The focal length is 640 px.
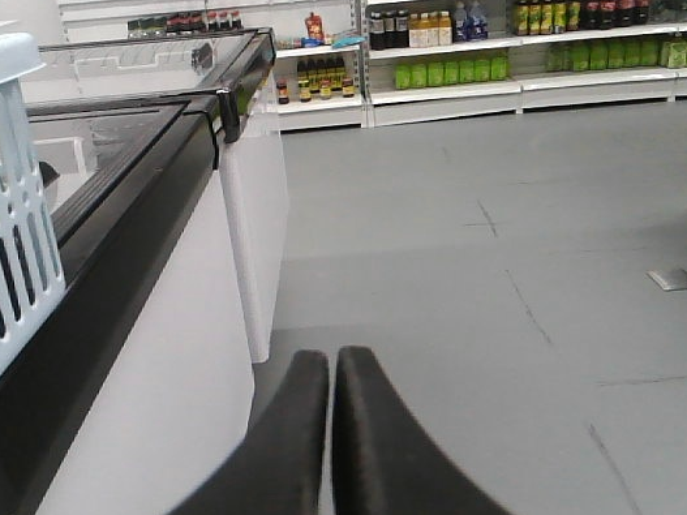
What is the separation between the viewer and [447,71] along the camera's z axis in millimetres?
3951

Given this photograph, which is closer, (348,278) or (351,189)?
(348,278)

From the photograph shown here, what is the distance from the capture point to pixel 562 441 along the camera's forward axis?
1.432 meters

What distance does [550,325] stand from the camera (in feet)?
6.023

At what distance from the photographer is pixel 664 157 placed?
9.913 ft

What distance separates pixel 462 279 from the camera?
211.5cm

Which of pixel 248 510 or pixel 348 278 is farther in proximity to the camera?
pixel 348 278

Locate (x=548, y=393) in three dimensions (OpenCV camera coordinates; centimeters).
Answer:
(49.1, 32.5, 157.7)

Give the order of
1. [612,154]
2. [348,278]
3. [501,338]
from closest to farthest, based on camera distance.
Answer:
1. [501,338]
2. [348,278]
3. [612,154]

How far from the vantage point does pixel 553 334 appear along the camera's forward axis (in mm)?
1795

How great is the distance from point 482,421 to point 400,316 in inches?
19.80

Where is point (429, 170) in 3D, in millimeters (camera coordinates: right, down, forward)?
(416, -424, 3111)

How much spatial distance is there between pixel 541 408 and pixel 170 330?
44.02 inches

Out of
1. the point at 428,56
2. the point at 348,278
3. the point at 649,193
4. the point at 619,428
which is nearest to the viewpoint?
the point at 619,428

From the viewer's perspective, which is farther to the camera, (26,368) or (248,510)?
(26,368)

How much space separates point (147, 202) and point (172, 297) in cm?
12.6

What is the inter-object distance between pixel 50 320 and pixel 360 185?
104.58 inches

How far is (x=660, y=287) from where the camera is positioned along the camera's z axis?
6.479ft

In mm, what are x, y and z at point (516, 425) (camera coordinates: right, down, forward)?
(391, 379, 1486)

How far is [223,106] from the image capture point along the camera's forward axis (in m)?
0.962

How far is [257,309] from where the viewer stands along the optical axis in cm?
116.6

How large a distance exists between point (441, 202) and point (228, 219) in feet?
5.895

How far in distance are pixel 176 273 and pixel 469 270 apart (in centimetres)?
160.0
